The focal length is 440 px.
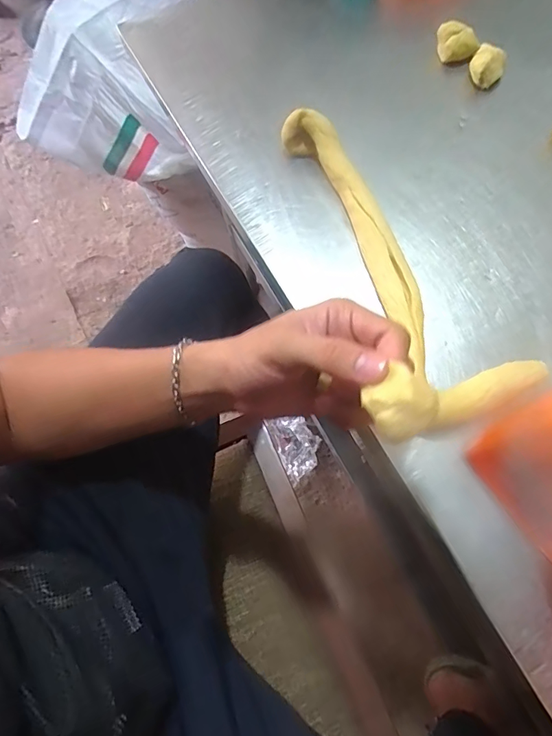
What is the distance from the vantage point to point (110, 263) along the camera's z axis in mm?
1331

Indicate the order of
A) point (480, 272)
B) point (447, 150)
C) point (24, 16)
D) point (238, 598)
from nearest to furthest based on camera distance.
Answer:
point (480, 272) < point (447, 150) < point (238, 598) < point (24, 16)

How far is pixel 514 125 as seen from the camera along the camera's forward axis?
454 mm

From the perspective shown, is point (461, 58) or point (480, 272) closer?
point (480, 272)

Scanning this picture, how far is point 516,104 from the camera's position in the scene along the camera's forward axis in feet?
1.521

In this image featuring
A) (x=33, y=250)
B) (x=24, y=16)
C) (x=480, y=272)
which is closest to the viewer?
(x=480, y=272)

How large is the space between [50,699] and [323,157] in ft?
1.652

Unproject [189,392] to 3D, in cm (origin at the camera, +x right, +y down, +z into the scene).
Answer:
(-6.3, 1.7, 32.3)

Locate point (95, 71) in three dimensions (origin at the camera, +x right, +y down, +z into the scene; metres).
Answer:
(-0.262, -0.430, 0.627)

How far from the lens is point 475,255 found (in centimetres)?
39.3

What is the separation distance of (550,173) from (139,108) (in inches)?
23.45

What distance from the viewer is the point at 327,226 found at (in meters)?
0.404

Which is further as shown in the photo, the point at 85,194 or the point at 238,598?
the point at 85,194

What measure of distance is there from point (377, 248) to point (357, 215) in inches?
1.55

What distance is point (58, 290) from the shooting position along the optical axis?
128.8 cm

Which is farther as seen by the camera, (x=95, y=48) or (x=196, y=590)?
(x=95, y=48)

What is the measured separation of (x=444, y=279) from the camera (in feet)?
1.257

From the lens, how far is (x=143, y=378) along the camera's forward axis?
340 mm

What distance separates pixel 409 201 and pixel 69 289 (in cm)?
114.8

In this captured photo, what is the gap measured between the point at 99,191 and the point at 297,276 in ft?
4.141

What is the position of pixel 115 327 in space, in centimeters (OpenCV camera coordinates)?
(-19.1, -4.9, 52.7)

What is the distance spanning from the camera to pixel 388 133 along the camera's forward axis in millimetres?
434

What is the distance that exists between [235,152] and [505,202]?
0.894ft
